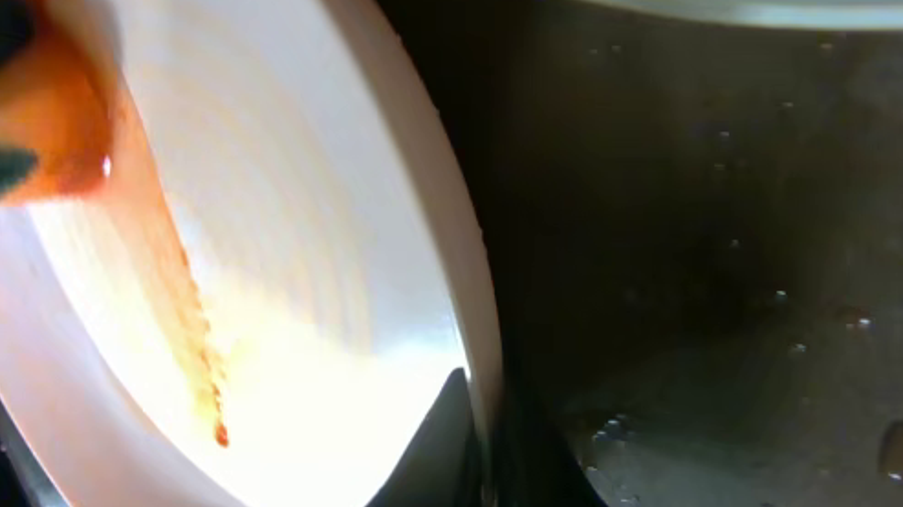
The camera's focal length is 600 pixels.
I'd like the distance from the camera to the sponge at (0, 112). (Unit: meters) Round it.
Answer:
0.13 m
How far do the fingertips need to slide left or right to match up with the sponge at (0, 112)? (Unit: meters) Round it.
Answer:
0.11 m left
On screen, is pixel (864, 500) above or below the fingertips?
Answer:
below
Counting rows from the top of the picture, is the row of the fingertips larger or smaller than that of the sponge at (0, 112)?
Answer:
larger
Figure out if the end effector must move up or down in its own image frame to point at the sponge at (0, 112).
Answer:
up
